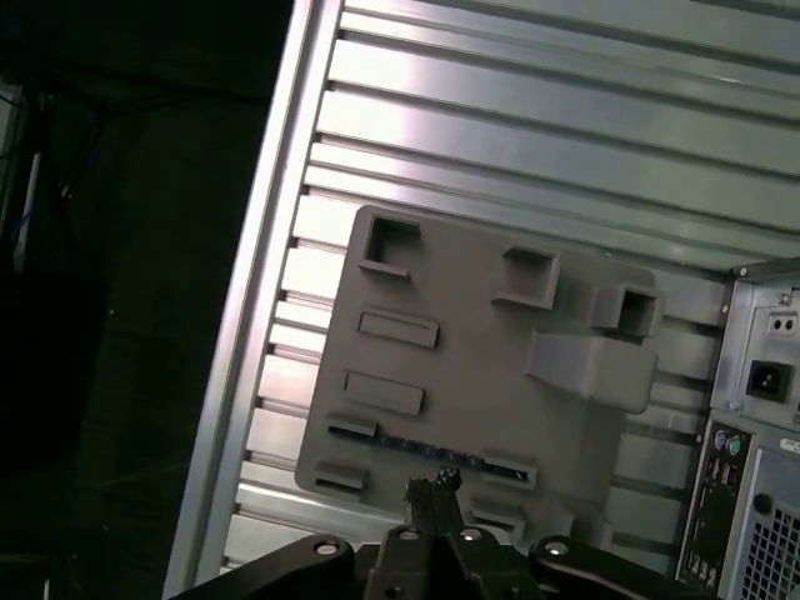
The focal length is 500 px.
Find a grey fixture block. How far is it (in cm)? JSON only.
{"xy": [606, 371], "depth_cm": 21.0}
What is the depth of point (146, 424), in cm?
117.6
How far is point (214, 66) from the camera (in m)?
1.20
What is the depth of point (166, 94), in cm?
111.9
